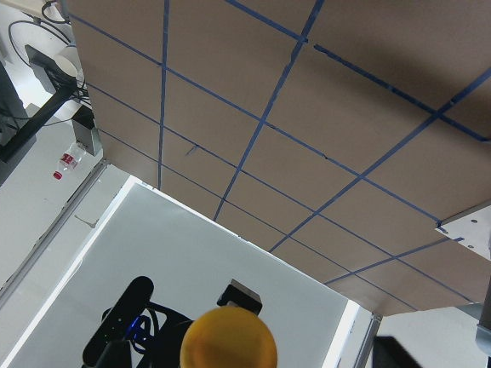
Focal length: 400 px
lateral offset of the cap at pixel <227, 354> from the gripper fingers in mm? -> 9 mm left
How far must I push the gripper forward so the fingertips line up with the cap at pixel <227, 354> in mm? -> 19 mm
